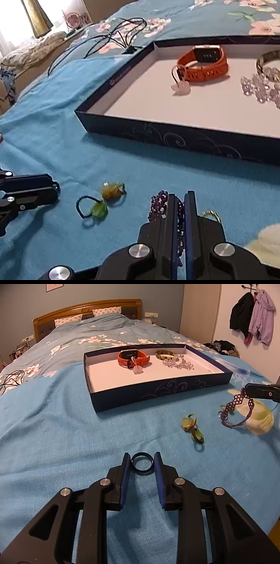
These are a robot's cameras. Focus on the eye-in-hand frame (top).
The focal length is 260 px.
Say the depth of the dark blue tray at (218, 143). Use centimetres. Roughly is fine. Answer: 19 centimetres.
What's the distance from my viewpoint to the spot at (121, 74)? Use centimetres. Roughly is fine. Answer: 36 centimetres.
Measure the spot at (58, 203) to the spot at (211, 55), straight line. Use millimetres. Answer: 261 millimetres.
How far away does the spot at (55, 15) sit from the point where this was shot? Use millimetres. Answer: 2415 millimetres.
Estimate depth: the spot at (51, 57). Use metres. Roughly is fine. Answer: 2.18 metres.
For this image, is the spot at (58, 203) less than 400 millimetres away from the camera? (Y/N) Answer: Y.
